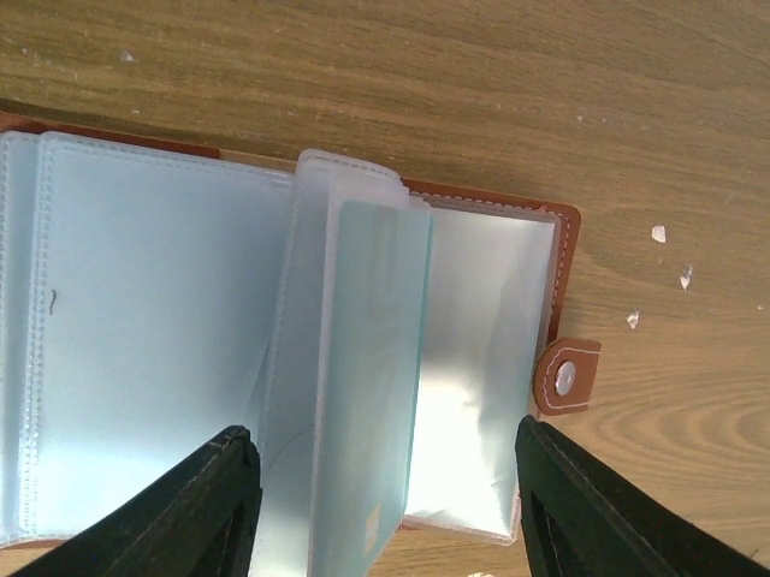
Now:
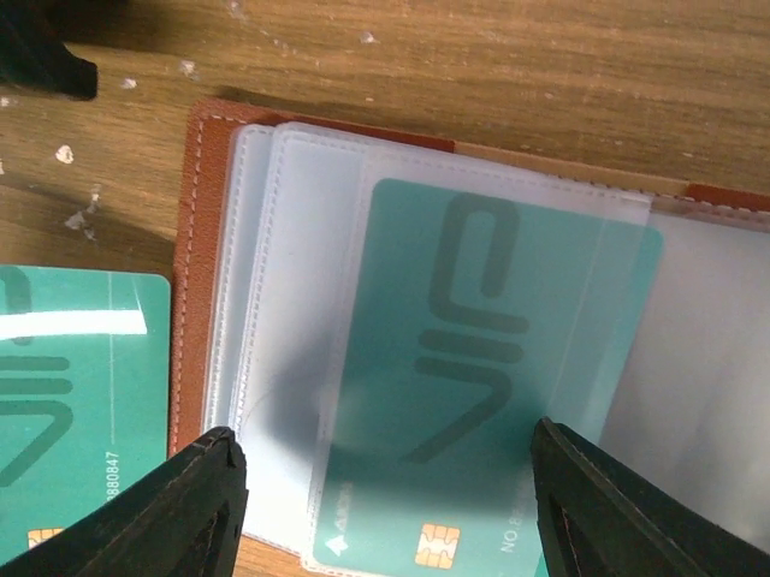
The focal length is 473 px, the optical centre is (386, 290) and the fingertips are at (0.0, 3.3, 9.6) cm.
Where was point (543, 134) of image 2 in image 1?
[289, 142]
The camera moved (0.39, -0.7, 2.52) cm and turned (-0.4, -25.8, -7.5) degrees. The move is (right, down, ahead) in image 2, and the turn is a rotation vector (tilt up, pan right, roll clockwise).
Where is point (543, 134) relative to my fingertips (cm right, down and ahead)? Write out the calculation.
Same point in image 1: (289, 142)
Lens distortion: small
With the camera's turn undone = (289, 142) rotated by (0.4, 25.8, 7.5) degrees = (526, 138)
Shift in x = 526 − 543 = -17 px
Pixels from centre = 526 − 386 = 140 px
Depth = (focal length × move right − pixels from centre × move ahead) ÷ shift = (473 × 0.39 − 140 × 2.52) ÷ (-17) = (184.47 − 352.8) ÷ (-17) = -168.33 ÷ (-17) = 9.9 cm
Right of the camera = (x − centre x) × depth ÷ focal length = (543 − 386) × 9.9 ÷ 473 = 3.3 cm
Down from the camera = (y − centre y) × depth ÷ focal length = (134 − 290) × 9.9 ÷ 473 = -3.3 cm
From the fingertips = (right, down, depth) − fingertips = (3.3, -3.3, 9.9) − (0.0, 3.3, 9.6) = (3.3, -6.6, 0.3) cm
Would closing now pinch that exact spot? no
